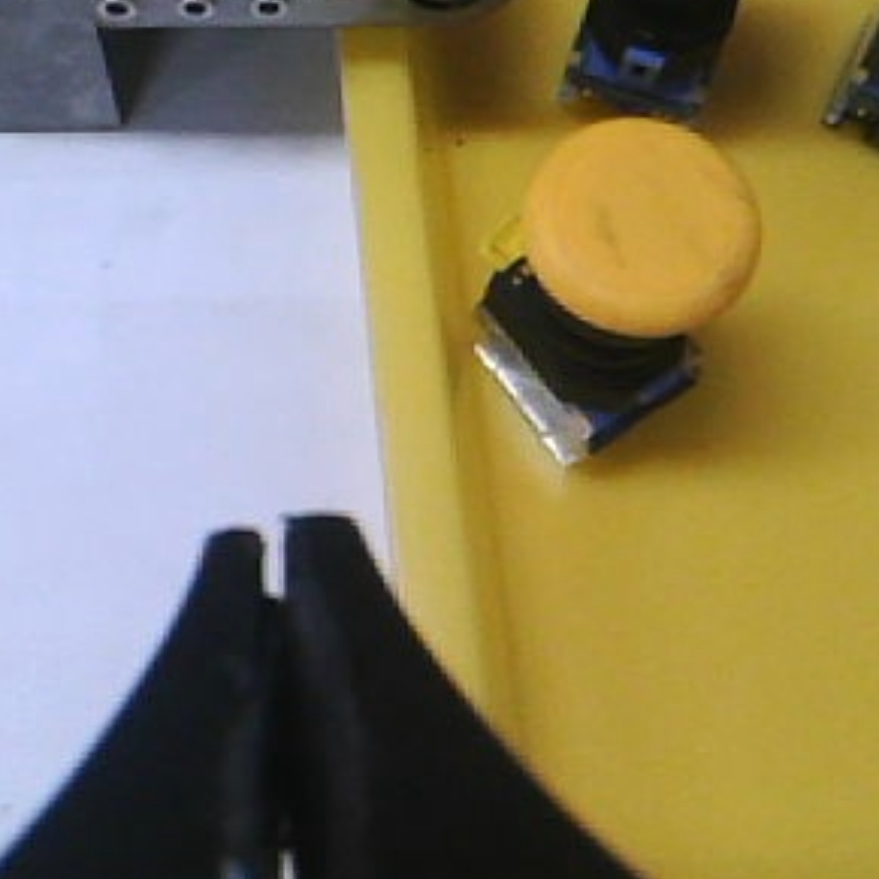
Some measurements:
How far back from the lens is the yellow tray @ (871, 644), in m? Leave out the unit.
0.281

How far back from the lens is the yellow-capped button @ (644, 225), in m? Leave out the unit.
0.237

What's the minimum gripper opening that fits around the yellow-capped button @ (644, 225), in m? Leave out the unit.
0.037

